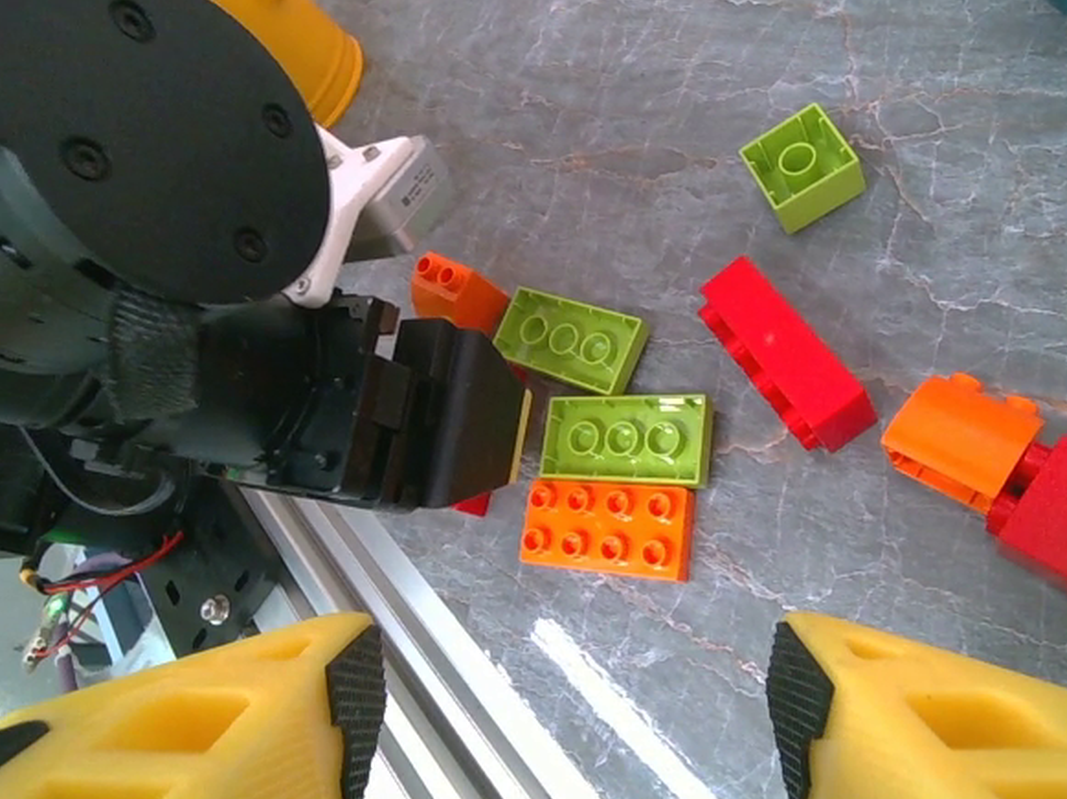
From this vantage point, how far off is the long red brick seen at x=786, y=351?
22.2 cm

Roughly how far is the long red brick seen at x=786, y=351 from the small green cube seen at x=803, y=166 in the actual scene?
8.1 cm

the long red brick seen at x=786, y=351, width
2.5 cm

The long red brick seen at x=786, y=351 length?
6.9 cm

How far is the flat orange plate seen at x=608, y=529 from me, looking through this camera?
25.5 cm

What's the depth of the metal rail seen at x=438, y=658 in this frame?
28.3 cm

